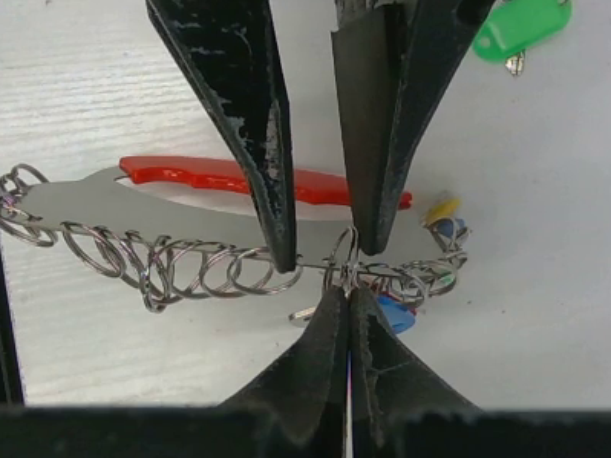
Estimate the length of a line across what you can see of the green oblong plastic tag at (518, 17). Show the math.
Physical size: about 2.1 cm
Endpoints: (510, 2), (533, 44)
Size in the image = sqrt((533 - 510)^2 + (44 - 2)^2) = 48 px
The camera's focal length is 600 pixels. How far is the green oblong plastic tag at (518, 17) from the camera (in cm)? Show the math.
Depth = focal length * physical size / size in the image = 600 * 2.1 / 48 = 26.2 cm
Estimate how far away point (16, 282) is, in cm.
24.3
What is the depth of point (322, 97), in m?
0.259
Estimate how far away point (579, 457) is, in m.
0.033
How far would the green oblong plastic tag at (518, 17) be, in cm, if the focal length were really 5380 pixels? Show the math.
Depth = focal length * physical size / size in the image = 5380 * 2.1 / 48 = 235.4 cm
